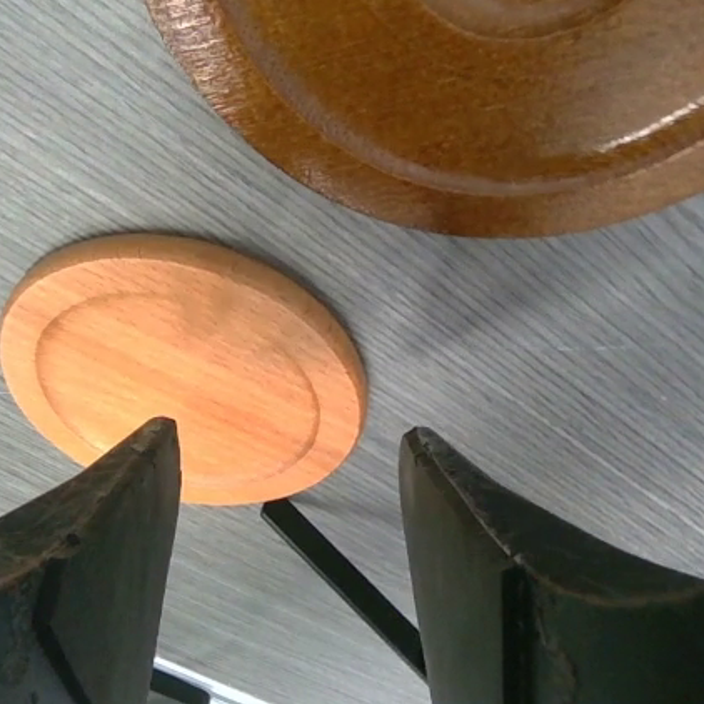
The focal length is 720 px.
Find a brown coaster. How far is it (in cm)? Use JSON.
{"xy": [155, 327], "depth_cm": 15.9}
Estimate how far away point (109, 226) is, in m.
0.150
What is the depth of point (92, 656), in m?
0.087
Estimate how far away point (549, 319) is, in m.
0.151
